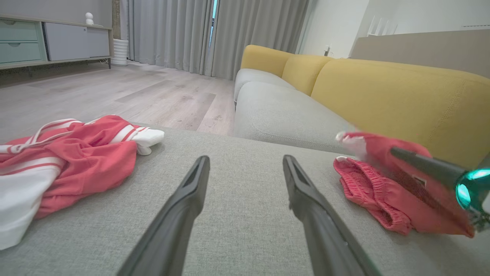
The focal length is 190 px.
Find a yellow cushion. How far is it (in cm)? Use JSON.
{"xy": [303, 66], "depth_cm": 190.0}
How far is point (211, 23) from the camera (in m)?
3.171
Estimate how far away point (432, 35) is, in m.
0.956
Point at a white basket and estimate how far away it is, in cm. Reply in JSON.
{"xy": [118, 60], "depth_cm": 265.3}
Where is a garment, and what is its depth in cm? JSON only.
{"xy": [417, 196], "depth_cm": 24.0}
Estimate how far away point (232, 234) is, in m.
0.205
